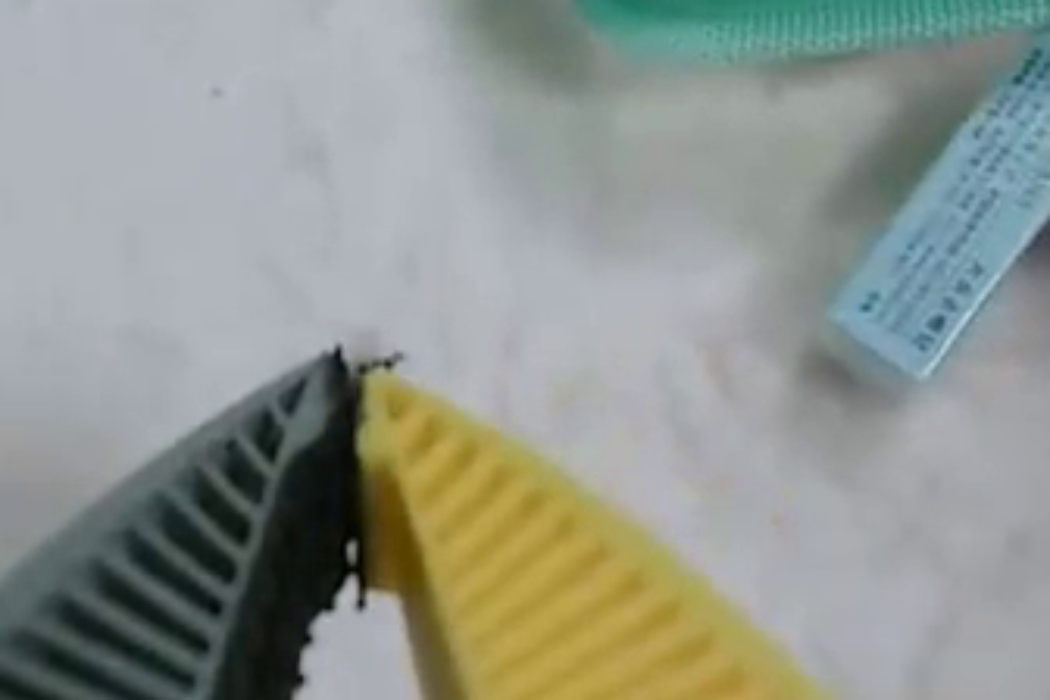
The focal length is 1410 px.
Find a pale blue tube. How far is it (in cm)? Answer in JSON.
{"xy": [982, 217], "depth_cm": 18.0}
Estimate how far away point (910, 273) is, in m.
0.178
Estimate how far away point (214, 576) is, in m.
0.104
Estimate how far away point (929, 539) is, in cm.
18.2
